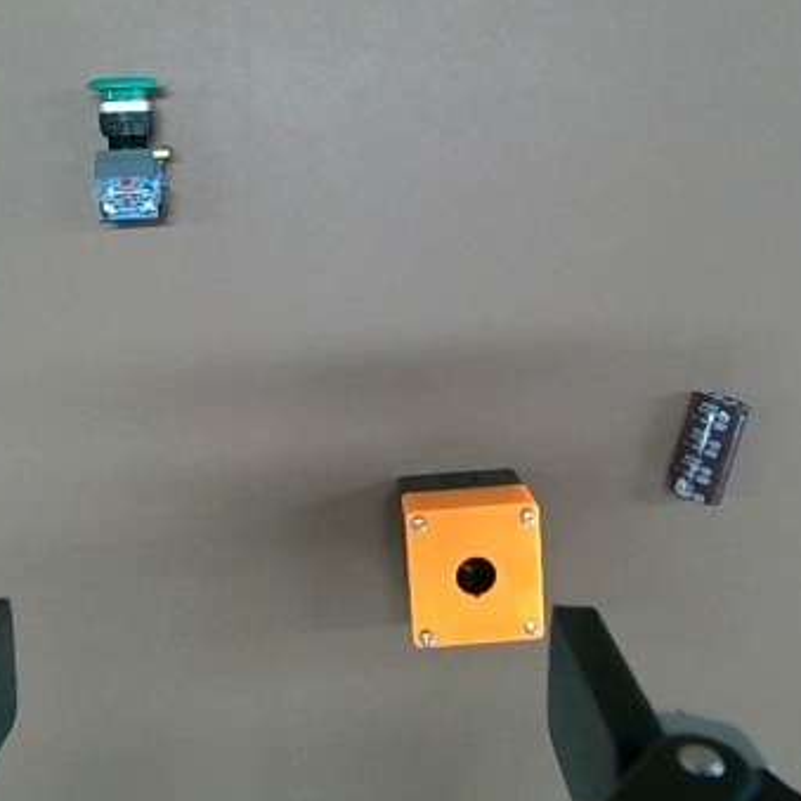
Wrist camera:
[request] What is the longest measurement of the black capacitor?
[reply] Approximately 6.4cm.
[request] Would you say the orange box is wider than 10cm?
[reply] No.
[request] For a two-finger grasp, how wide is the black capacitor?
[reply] Approximately 3.1cm.
